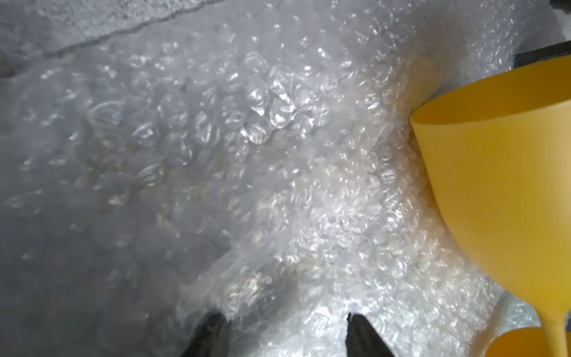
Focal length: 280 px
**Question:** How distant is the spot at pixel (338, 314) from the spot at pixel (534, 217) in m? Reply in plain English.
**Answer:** Straight line: 0.087 metres.

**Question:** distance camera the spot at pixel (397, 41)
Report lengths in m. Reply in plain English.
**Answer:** Maybe 0.145 metres.

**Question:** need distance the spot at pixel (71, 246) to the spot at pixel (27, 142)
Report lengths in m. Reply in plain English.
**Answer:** It's about 0.028 metres.

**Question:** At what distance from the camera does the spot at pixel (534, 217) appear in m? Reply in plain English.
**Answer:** It's about 0.107 metres away.

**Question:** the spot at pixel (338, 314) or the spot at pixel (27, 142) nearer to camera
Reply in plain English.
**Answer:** Pretty sure it's the spot at pixel (27, 142).

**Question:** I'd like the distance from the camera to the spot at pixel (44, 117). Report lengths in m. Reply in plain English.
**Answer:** I'd estimate 0.075 metres.

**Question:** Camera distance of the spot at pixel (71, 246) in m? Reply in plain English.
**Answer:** I'd estimate 0.077 metres.

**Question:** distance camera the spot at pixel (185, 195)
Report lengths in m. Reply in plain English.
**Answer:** Looks like 0.092 metres.

